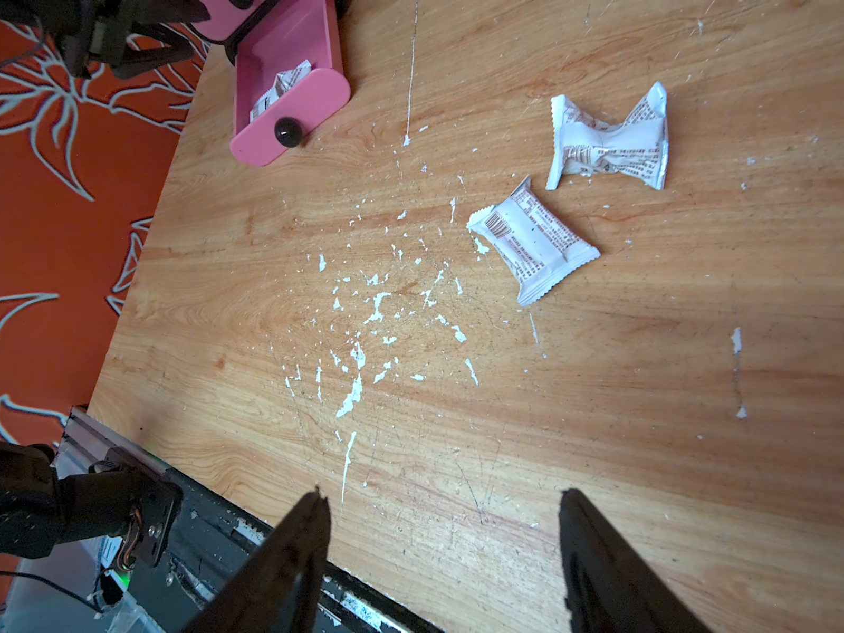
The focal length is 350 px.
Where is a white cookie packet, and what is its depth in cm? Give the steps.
Position in the image: (538, 245)
Edges: (506, 199), (561, 280)
Size in the image = √((561 − 506)² + (280 − 199)²) = 98 px
Physical size ≈ 6.8 cm
Depth = focal length × physical size ÷ size in the image = 350 × 6.8 ÷ 98 = 24.3 cm
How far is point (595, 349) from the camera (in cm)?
21.1
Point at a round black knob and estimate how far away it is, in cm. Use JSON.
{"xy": [288, 128], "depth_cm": 40.6}
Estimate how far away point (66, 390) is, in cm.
60.1
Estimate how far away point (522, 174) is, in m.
0.26
